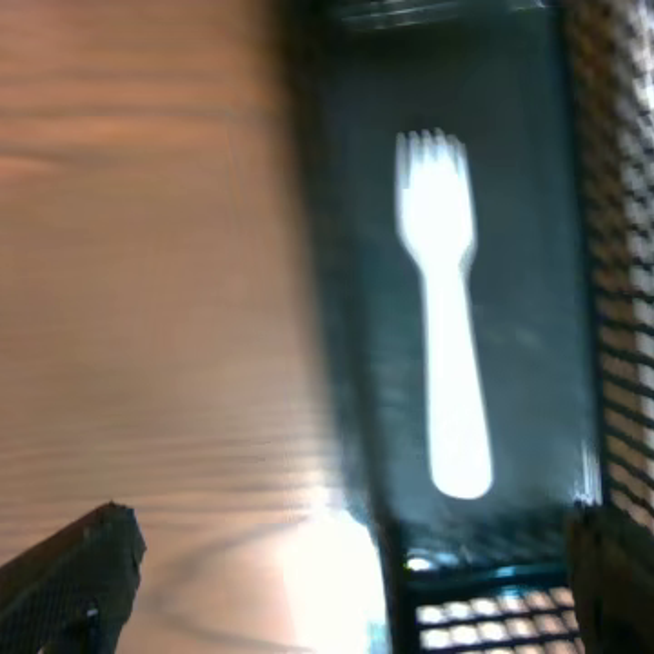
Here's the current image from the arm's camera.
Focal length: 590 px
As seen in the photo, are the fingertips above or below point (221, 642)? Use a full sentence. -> The fingertips appear above point (221, 642) in the photo.
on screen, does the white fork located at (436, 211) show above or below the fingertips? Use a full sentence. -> In the image, the white fork located at (436, 211) is above the fingertips.
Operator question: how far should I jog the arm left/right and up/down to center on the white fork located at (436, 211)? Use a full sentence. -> To center the white fork located at (436, 211) on the tool axis, the gripper moves 4.1cm to the right and 0.3cm up.
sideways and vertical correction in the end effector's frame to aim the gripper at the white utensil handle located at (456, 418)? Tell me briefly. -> Move 5.2cm to the right and 8.7cm down.
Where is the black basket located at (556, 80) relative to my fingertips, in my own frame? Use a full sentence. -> In the tool frame, the black basket located at (556, 80) is offset from the fingertips by 9.0cm to the right, 5.7cm up and 20.2cm forward.
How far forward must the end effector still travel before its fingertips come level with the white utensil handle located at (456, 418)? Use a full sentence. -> Only counting the approach direction, the white utensil handle located at (456, 418) is forward of the fingertip plane by 15.9cm.
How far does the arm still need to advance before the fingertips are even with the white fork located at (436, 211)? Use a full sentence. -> Depth-wise, along the approach, the white fork located at (436, 211) lies in front of the fingers by 18.9cm.
